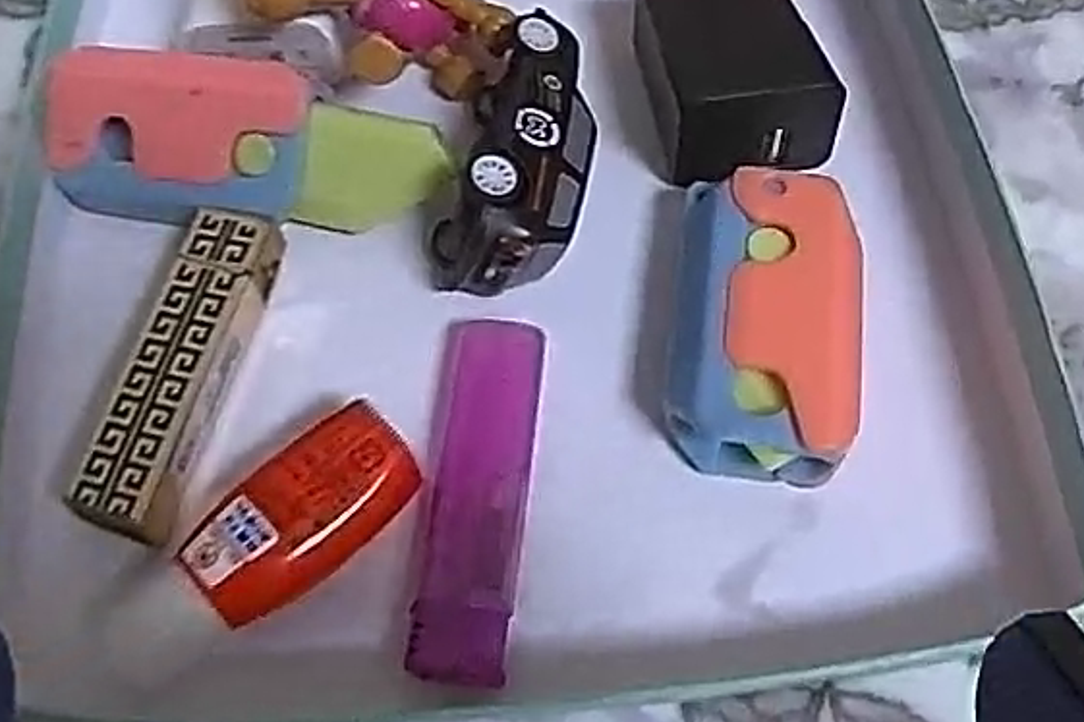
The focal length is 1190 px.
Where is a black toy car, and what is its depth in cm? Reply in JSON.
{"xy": [513, 211], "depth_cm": 25.5}
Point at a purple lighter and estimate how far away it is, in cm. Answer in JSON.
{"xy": [489, 360], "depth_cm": 26.0}
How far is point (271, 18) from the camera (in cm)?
27.9
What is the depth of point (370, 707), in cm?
22.8
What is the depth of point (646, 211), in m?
0.29
